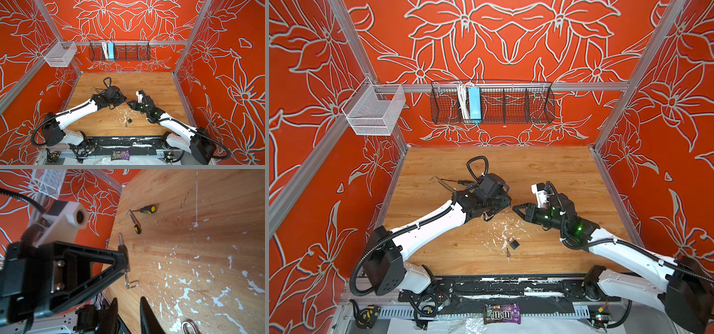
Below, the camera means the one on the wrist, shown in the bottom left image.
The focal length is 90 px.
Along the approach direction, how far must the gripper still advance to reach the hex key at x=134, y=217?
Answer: 43.2 cm
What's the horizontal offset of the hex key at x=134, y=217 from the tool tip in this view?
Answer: 3.0 cm to the right
